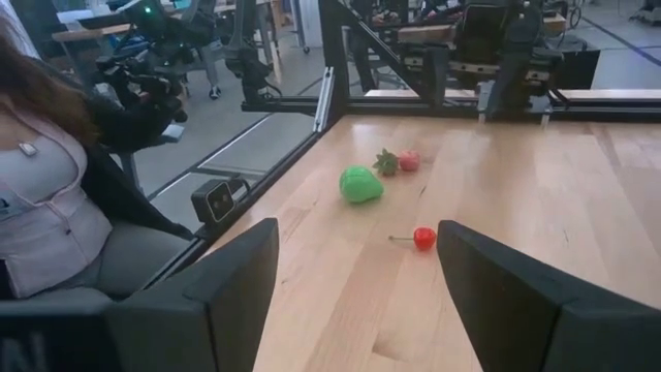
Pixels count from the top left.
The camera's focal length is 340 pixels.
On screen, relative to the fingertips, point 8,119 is higher.
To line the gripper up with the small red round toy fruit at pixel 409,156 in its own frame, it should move 11.4 centimeters to the right and 8.8 centimeters down.
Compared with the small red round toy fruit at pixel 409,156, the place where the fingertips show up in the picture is lower.
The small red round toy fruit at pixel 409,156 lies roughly 43.4 centimeters from the fingertips.
